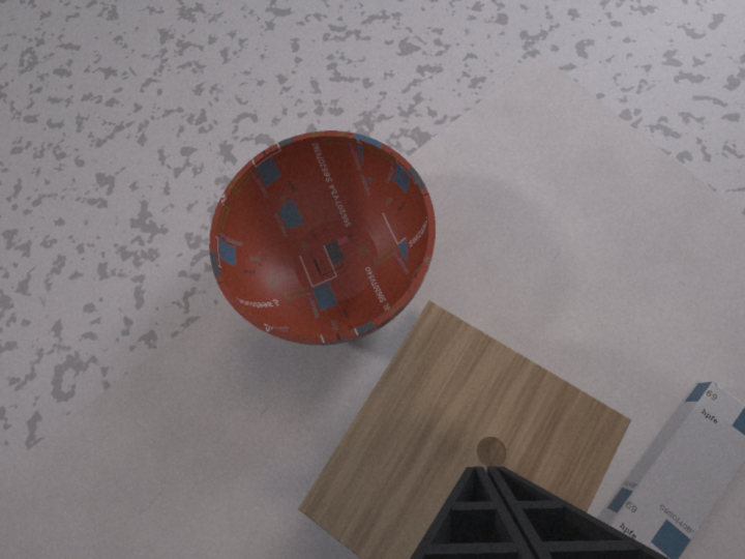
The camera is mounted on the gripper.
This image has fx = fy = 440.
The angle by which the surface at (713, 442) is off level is 0°.
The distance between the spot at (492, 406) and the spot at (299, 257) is 14.7cm.
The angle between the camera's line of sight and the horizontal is 72°.
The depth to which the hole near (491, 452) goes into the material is 0.3cm.
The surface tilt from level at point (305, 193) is 45°.
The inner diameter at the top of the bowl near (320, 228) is 11.0cm.
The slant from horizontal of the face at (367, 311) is 43°.
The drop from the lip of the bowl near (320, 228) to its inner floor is 4.7cm.
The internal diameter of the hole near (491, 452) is 1.2cm.
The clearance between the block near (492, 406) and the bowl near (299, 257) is 0.9cm.
